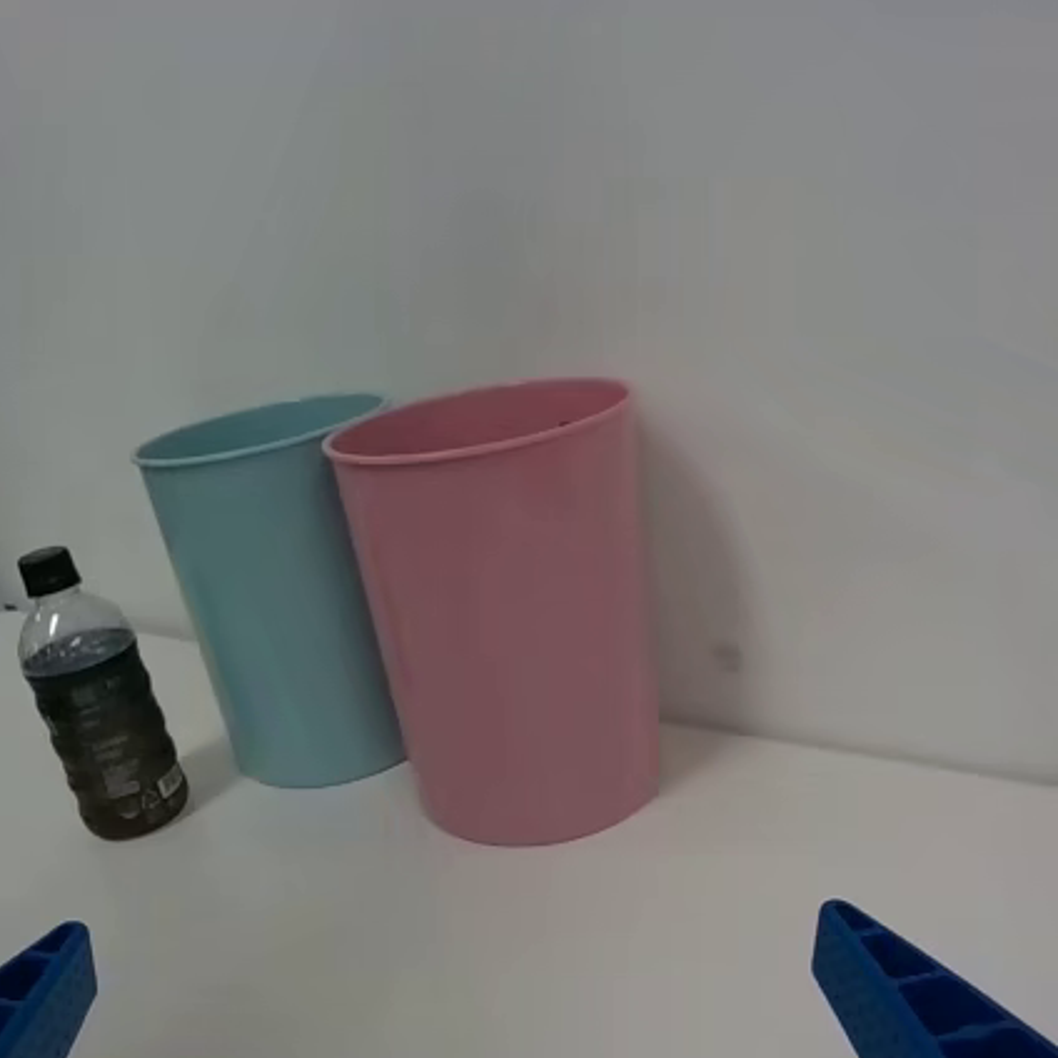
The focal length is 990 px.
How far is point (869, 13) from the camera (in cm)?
40.9
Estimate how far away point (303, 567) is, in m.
0.560
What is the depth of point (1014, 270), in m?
0.419
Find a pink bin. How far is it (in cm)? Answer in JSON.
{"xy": [502, 570], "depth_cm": 46.3}
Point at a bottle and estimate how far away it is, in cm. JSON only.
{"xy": [96, 692], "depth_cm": 56.7}
